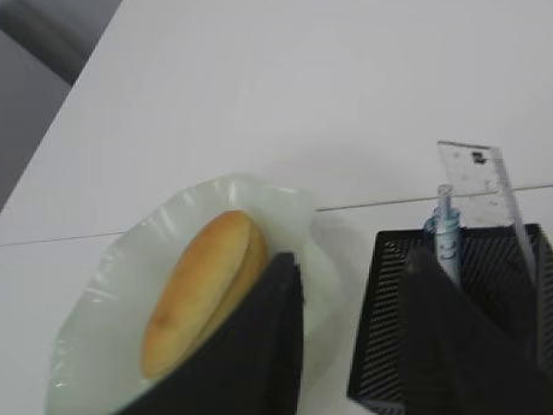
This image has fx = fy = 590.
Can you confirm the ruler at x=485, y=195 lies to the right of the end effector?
Yep.
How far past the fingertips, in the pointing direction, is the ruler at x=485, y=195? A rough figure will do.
About 10 centimetres.
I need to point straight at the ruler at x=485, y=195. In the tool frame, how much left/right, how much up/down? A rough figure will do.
5 centimetres right, 4 centimetres down.
